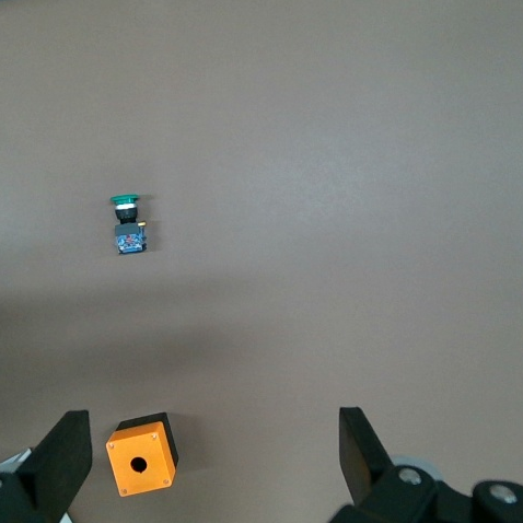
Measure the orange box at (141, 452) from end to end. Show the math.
Real size ≈ 9.9 cm
Edges: (133, 419), (151, 491)
Size in pixels = √((151 − 133)² + (491 − 419)²) = 74 px
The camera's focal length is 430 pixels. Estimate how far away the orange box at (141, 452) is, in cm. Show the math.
Depth = focal length × real size ÷ size in pixels = 430 × 9.9 ÷ 74 = 57.5 cm
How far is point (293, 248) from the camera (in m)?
0.597
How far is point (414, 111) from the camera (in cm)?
57.8
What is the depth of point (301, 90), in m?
0.576
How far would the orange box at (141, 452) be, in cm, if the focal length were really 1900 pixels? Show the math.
Depth = focal length × real size ÷ size in pixels = 1900 × 9.9 ÷ 74 = 254.2 cm
